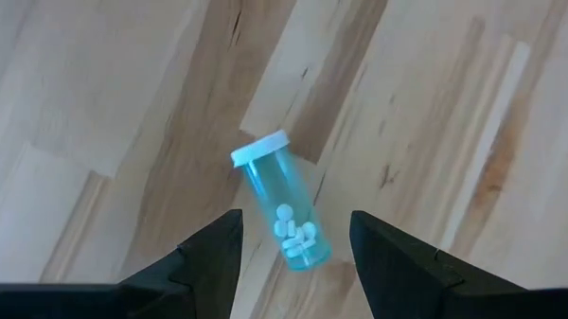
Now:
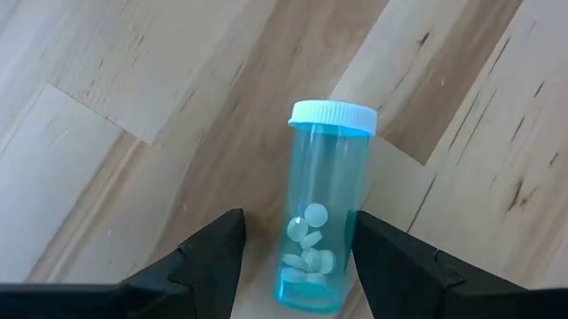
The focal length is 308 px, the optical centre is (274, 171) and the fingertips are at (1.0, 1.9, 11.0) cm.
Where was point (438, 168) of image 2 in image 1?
[327, 166]
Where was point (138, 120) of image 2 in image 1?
[101, 162]
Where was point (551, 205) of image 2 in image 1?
[410, 181]
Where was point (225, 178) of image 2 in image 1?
[173, 194]
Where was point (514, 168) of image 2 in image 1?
[382, 158]
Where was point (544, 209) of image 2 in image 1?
[406, 183]
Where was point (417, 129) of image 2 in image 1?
[308, 139]
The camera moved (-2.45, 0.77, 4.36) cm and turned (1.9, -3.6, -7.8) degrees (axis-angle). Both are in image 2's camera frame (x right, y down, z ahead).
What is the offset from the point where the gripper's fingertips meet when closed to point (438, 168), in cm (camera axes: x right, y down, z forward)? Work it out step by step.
Match in image 1: (327, 166)
Lens distortion: small
With the camera's turn undone = (327, 166) rotated by (-1.9, 3.6, 7.8) degrees = (347, 185)
Parallax in x = 347 - 438 = -91 px
Pixels from centre = 347 - 274 = 73 px
Depth = (focal length * move right - pixels from centre * move ahead) / parallax = (308 * (-2.45) - 73 * 4.36) / (-91) = (-754.6 - 318.28) / (-91) = -1072.88 / (-91) = 11.8 cm
Right of the camera = (x - centre x) * depth / focal length = (438 - 274) * 11.8 / 308 = 6.3 cm
Down from the camera = (y - centre y) * depth / focal length = (168 - 171) * 11.8 / 308 = -0.1 cm
Offset = (right, down, depth) - fingertips = (6.3, -0.1, 11.8) - (1.0, 1.9, 11.0) = (5.3, -2.0, 0.8) cm
Between the fingers? no
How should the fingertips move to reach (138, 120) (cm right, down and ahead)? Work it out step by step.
Match in image 1: (101, 162)
Lens distortion: small
With the camera's turn undone = (101, 162) rotated by (-1.9, 3.6, 7.8) degrees = (128, 151)
Parallax in y = 151 - 120 = 31 px
Pixels from centre = 151 - 171 = -20 px
Depth = (focal length * move down - pixels from centre * move ahead) / parallax = (308 * 0.77 - (-20) * 4.36) / 31 = (237.16 - (-87.2)) / 31 = 324.36 / 31 = 10.5 cm
Right of the camera = (x - centre x) * depth / focal length = (138 - 274) * 10.5 / 308 = -4.6 cm
Down from the camera = (y - centre y) * depth / focal length = (120 - 171) * 10.5 / 308 = -1.7 cm
Offset = (right, down, depth) - fingertips = (-4.6, -1.7, 10.5) - (1.0, 1.9, 11.0) = (-5.6, -3.6, -0.5) cm
Between the fingers? no
